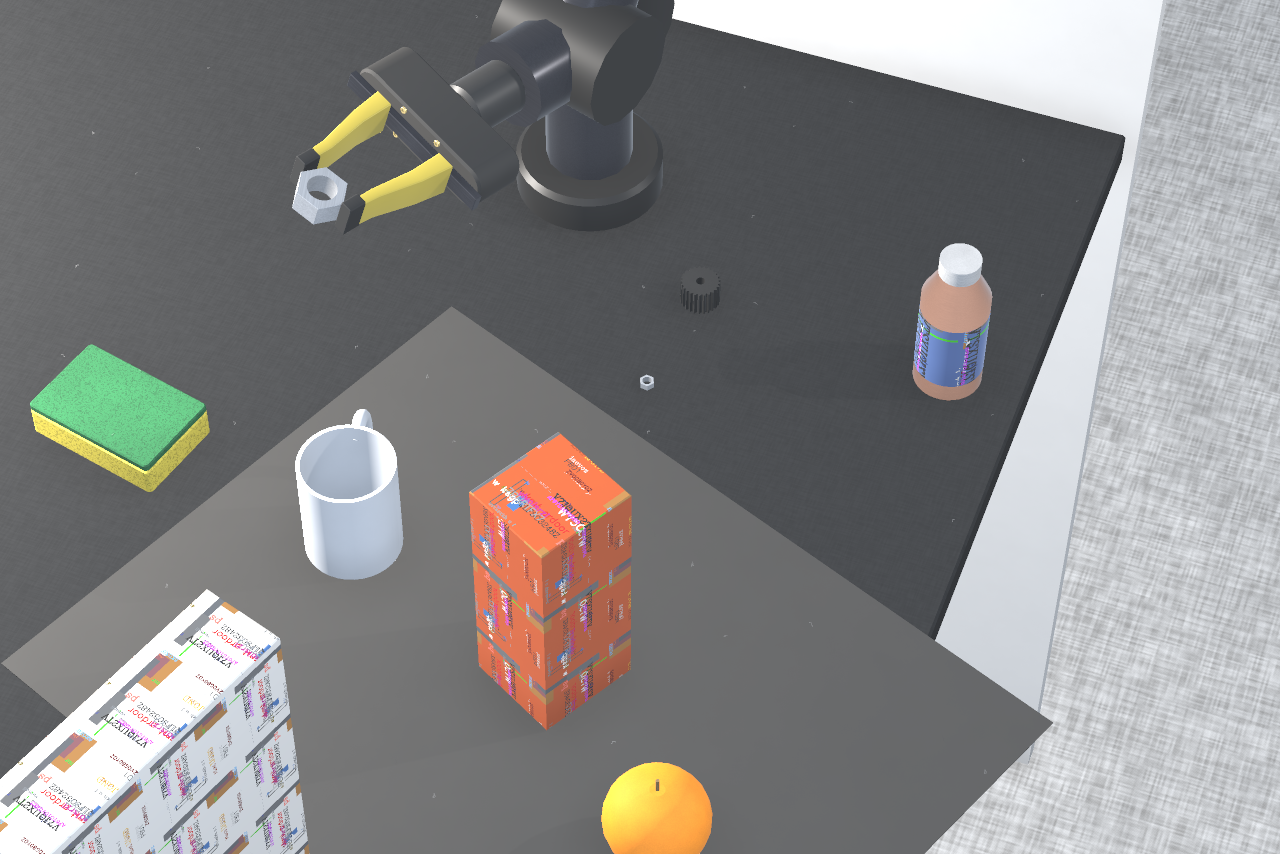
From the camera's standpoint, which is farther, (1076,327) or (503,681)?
(1076,327)

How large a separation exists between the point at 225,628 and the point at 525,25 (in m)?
0.60

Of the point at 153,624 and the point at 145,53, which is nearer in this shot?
the point at 153,624

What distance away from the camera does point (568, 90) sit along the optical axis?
2.23 m

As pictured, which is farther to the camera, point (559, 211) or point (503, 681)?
point (559, 211)

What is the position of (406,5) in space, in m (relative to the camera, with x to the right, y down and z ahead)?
(-0.189, -0.341, 2.571)

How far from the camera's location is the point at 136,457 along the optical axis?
2.23 meters

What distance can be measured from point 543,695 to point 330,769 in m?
0.15

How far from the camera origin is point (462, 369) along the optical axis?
2.32m

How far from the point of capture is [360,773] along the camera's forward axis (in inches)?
82.46

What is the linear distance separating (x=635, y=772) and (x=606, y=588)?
12.1 centimetres

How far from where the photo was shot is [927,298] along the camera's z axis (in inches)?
88.48

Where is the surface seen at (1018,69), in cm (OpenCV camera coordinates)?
(29.4, -27.7, 246.9)

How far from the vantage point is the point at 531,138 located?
2.42 meters

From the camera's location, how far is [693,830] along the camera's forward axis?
200.9cm

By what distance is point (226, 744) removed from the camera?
5.934 ft

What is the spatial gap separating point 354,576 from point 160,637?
1.326 ft

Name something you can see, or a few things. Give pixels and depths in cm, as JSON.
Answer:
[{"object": "sponge", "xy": [120, 417], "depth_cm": 225.1}, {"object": "box", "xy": [552, 579], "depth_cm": 199.8}]
